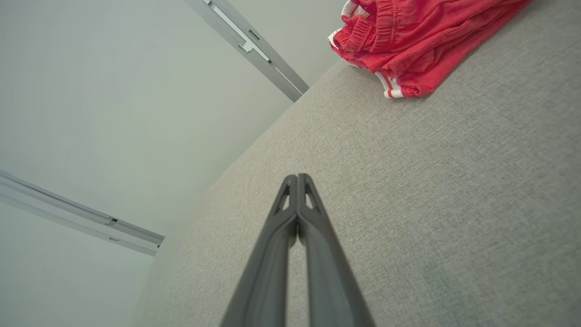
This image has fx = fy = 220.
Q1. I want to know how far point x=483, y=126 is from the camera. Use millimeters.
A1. 165 millimeters

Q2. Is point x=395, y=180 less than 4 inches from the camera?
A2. no

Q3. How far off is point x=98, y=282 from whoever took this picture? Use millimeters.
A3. 807 millimeters

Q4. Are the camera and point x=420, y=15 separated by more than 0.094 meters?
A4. yes

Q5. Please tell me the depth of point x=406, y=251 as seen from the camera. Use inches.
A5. 6.4 inches

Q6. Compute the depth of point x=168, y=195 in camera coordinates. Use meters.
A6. 0.993 meters

